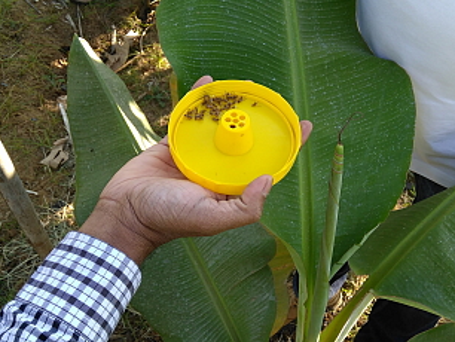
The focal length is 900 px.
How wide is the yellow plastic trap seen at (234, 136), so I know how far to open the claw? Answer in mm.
Around 121 mm, I'd say.

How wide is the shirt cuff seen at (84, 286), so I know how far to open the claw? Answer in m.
About 0.100 m, judging by the image.

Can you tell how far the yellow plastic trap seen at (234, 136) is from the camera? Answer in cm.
I'd say 80.0 cm.

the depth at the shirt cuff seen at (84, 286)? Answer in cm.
It's about 84.3 cm away.

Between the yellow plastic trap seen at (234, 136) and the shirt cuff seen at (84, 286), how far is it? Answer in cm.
Just about 20.1 cm.

